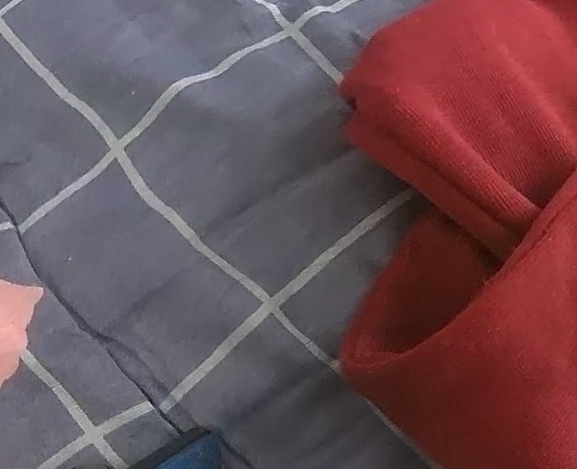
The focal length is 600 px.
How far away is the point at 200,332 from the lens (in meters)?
0.154

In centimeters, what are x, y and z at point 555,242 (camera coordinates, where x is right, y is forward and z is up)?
(6.1, 12.9, -0.1)

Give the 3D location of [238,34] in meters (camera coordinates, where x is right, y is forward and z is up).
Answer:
(-0.017, 0.182, 0.062)

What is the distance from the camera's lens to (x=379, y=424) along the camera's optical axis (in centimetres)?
15.1

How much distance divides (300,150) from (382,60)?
0.036 metres

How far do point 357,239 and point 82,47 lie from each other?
0.344ft

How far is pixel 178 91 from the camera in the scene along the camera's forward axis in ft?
0.572

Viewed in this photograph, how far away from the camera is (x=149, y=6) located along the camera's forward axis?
0.182 m

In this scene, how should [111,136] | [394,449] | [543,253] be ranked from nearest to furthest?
[543,253], [394,449], [111,136]

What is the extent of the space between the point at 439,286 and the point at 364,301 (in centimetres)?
2.0

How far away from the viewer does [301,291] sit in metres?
0.159

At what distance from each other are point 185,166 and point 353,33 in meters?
0.069

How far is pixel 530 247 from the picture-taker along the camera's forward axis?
12.7 centimetres

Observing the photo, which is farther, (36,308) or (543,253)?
(36,308)

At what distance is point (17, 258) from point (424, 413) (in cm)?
11.5

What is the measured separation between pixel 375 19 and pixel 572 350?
12.3 cm

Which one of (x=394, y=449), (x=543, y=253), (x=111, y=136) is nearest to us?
(x=543, y=253)

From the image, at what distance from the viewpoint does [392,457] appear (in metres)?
0.148

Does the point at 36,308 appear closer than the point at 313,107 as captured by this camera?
Yes

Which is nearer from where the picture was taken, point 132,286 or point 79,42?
point 132,286

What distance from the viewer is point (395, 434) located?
0.492ft

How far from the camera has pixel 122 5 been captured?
0.182 metres

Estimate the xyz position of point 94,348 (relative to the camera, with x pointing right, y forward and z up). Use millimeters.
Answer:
(-51, 150, -28)
